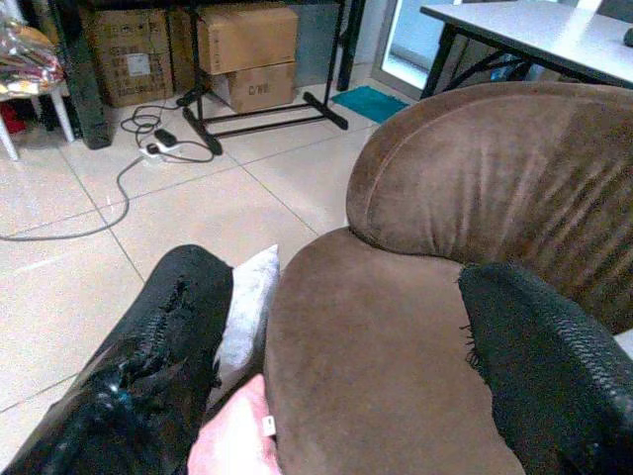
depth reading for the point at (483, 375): 0.095 m
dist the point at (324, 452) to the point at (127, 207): 1.121 m
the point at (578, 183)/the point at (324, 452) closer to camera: The point at (324, 452)
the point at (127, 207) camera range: 1.343 m
